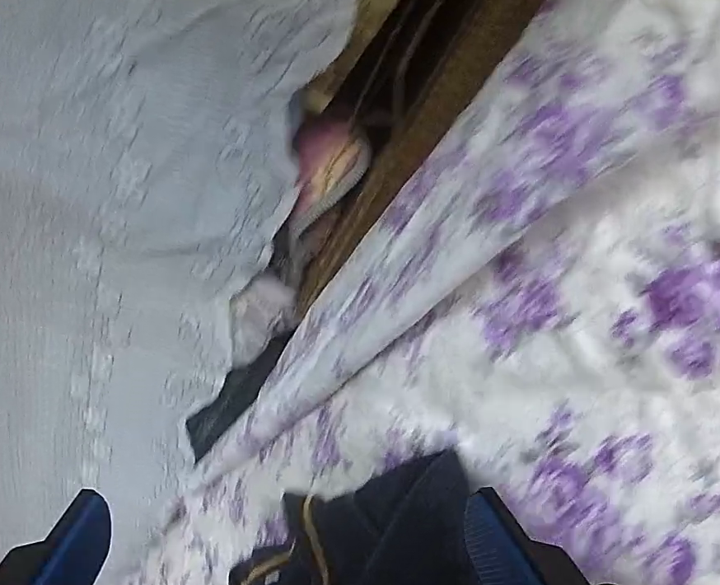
Compute the norm of the vector from the purple-flowered bedsheet @ (697, 293) to the spot at (531, 58).
A: 0.091 m
B: 0.147 m
B: 0.147 m
What distance separates the spot at (645, 82) from the camera?
A: 0.134 m
B: 0.286 m
A: 0.134 m
Give the depth of the purple-flowered bedsheet @ (697, 293) relative to the camera.
A: 0.130 m
B: 0.082 m
A: 0.130 m
Pick the nearer of the spot at (301, 254) and the spot at (677, 180).
A: the spot at (301, 254)
B: the spot at (677, 180)
B: the spot at (677, 180)
Which is further into the scene, the spot at (221, 25) or the spot at (378, 309)?
A: the spot at (221, 25)
B: the spot at (378, 309)
A: the spot at (221, 25)
how far is the spot at (456, 355) from the spot at (301, 254) in real life
A: 0.635 m
B: 0.308 m
C: 0.442 m
B: 0.308 m
